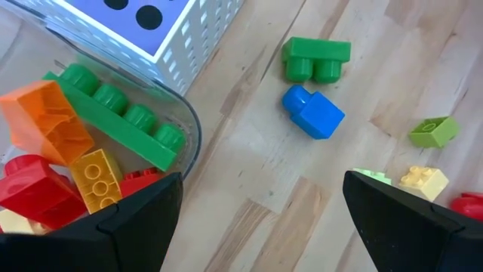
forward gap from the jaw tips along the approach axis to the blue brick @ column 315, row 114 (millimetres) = 137
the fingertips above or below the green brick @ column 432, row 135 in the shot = below
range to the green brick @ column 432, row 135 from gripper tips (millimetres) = 242
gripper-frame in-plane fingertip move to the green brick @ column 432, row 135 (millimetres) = 190 to the right and 30 down
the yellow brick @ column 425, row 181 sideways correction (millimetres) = 182 to the right
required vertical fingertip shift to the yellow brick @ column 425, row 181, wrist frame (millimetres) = 75 down
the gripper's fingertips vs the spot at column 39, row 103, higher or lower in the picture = lower
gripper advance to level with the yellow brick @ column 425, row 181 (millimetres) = 129
